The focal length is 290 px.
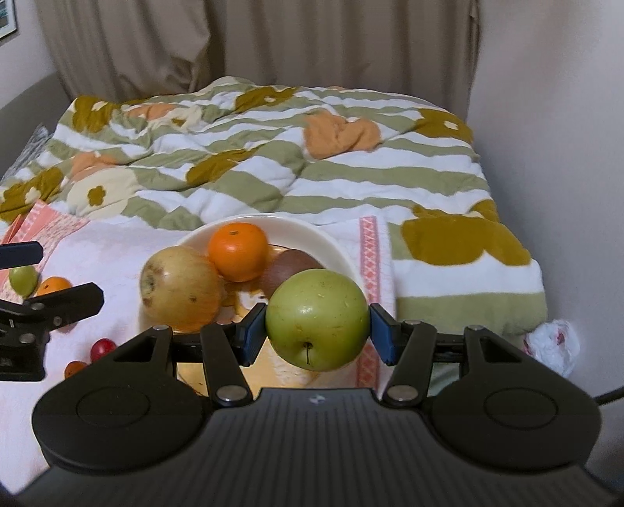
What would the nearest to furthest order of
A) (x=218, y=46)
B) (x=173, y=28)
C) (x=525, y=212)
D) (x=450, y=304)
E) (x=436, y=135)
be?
(x=450, y=304)
(x=525, y=212)
(x=436, y=135)
(x=173, y=28)
(x=218, y=46)

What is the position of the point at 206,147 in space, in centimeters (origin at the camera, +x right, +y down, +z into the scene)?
(-32.1, -27.4, 79.3)

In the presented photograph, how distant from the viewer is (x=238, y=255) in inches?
9.58

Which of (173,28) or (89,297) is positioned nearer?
(89,297)

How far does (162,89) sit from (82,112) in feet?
1.39

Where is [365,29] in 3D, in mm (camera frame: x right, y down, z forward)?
(203, -861, 949)

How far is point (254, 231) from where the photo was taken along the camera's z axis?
25.5 cm

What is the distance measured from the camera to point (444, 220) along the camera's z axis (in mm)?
451

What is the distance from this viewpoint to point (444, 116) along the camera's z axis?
86.9cm

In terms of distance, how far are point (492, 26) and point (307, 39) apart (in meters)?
0.75

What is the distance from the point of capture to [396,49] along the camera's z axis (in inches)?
39.64

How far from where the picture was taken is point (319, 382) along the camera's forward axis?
187mm

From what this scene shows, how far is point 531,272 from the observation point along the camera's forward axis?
35.2 centimetres

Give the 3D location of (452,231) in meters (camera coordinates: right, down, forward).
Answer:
(0.216, -0.014, 0.424)

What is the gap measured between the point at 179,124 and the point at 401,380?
1.07 m

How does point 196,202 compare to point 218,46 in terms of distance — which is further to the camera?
point 218,46

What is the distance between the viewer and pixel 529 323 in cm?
33.7

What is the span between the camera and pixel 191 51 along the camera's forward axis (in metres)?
0.94

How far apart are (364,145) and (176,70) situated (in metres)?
1.00

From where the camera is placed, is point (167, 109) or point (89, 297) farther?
point (167, 109)

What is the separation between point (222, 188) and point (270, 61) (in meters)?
0.89

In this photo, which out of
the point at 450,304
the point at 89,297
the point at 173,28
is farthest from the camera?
the point at 173,28

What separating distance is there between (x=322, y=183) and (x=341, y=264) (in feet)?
1.50
